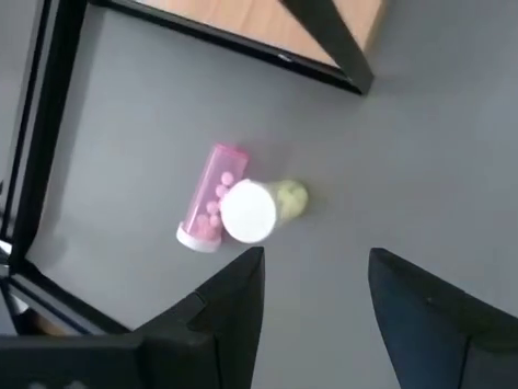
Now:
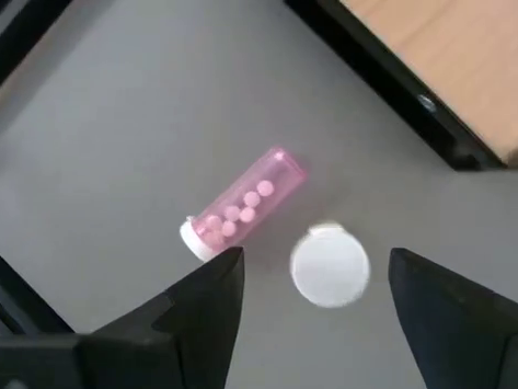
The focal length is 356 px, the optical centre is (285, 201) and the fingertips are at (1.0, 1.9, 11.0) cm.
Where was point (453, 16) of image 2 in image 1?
out of view
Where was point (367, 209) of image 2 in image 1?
[307, 160]
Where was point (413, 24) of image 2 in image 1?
[244, 10]
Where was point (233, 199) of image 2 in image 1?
[205, 197]
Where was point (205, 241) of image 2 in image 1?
[195, 235]
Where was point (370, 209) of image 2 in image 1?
[309, 158]
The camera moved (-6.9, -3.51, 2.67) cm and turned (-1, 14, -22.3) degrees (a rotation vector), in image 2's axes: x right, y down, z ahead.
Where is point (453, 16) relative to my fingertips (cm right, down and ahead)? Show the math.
In image 1: out of view, so can't triangulate
Depth ≈ 13.1 cm
Right of the camera = (x - centre x) * depth / focal length = (453 - 285) * 13.1 / 356 = 6.2 cm
Down from the camera = (y - centre y) * depth / focal length = (16 - 201) * 13.1 / 356 = -6.8 cm
From the fingertips = (right, down, depth) - fingertips = (6.2, -6.8, 13.1) - (1.0, 1.9, 11.0) = (5.2, -8.7, 2.1) cm
Between the fingers? no
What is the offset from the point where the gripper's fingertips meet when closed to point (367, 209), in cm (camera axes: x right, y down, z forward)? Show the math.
In image 1: (307, 160)
Lens distortion: small
Without the rotation = (307, 160) rotated by (1, -14, 22.3) degrees = (237, 148)
Shift in x = 237 - 367 = -130 px
Pixels from centre = 237 - 285 = -48 px
Depth = (focal length * move right - pixels from centre * move ahead) / shift = (356 * (-6.9) - (-48) * 2.67) / (-130) = (-2456.4 - (-128.16)) / (-130) = -2328.24 / (-130) = 17.9 cm
Right of the camera = (x - centre x) * depth / focal length = (367 - 285) * 17.9 / 356 = 4.1 cm
Down from the camera = (y - centre y) * depth / focal length = (209 - 201) * 17.9 / 356 = 0.4 cm
From the fingertips = (right, down, depth) - fingertips = (4.1, 0.4, 17.9) - (1.0, 1.9, 11.0) = (3.1, -1.5, 6.9) cm
Between the fingers? no
